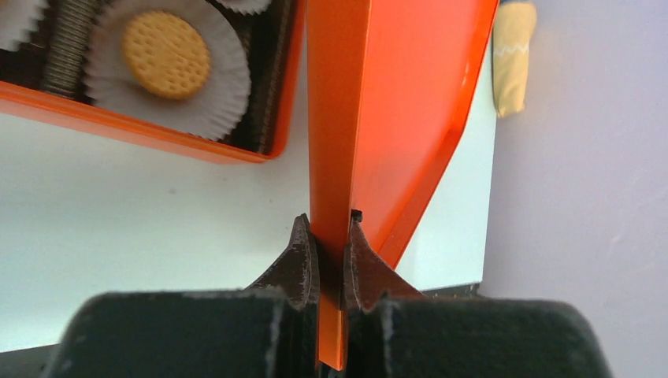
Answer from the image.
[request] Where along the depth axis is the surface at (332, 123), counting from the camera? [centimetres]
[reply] 9
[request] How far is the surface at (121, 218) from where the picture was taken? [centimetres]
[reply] 20
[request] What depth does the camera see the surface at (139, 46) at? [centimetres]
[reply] 18
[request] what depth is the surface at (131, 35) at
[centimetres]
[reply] 18
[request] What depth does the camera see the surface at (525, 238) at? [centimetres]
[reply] 58
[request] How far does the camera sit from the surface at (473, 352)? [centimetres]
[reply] 3
